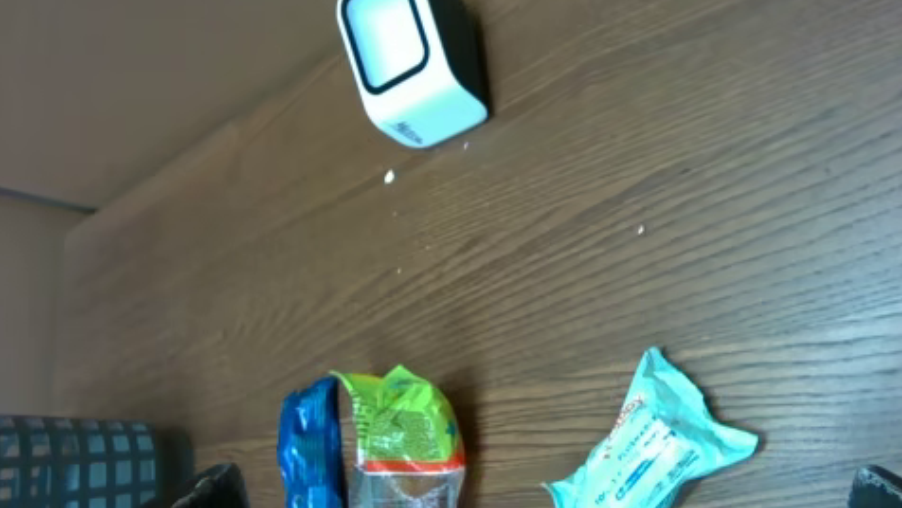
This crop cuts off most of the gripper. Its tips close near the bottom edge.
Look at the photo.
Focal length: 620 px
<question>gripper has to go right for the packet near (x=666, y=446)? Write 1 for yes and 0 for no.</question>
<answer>1</answer>
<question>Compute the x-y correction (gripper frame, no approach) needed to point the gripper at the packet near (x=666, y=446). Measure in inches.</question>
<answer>Right: 2.6 inches / down: 6.2 inches.</answer>
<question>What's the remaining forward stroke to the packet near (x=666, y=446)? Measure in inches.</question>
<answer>7.7 inches.</answer>
